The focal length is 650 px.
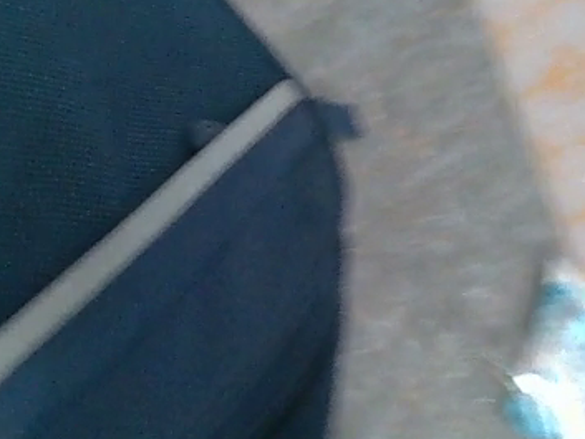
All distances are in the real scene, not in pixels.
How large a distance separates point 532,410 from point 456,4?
383 millimetres

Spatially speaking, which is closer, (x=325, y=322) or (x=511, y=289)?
(x=325, y=322)

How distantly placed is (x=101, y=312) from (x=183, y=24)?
0.379 ft

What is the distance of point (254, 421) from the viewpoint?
241 mm

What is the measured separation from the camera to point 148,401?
202mm

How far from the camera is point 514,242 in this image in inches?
22.56

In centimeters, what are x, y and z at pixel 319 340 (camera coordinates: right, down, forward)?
(1.1, 5.0, 27.0)

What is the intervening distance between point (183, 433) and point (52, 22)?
0.14 m

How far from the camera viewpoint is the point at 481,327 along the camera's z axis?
49.9 centimetres

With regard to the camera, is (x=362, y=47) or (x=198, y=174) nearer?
(x=198, y=174)

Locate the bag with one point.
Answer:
[560,371]

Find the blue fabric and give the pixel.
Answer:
(5,222)

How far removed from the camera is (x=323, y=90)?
18.53 inches

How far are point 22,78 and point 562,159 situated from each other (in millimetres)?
621

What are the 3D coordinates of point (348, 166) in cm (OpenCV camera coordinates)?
(3.8, -3.6, 45.9)

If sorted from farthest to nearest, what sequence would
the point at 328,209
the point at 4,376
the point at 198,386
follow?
the point at 328,209, the point at 198,386, the point at 4,376

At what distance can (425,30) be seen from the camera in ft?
1.95

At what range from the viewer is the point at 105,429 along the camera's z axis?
0.19 metres

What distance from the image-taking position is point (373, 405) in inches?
15.64
